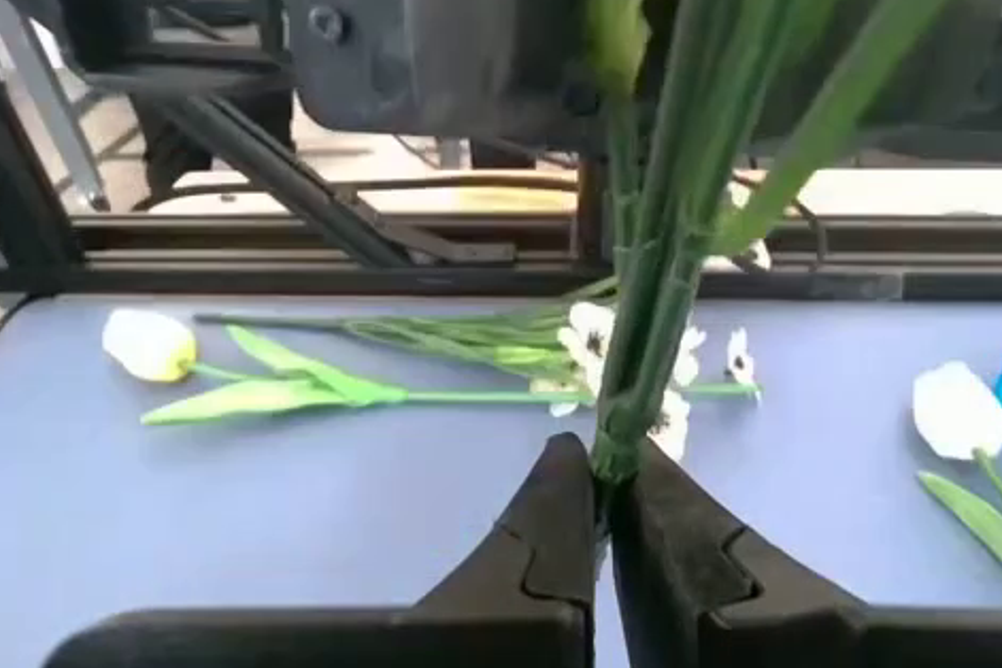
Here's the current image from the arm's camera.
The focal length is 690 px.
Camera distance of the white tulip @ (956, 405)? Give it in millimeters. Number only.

291

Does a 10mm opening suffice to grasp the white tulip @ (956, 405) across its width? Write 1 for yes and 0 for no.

0

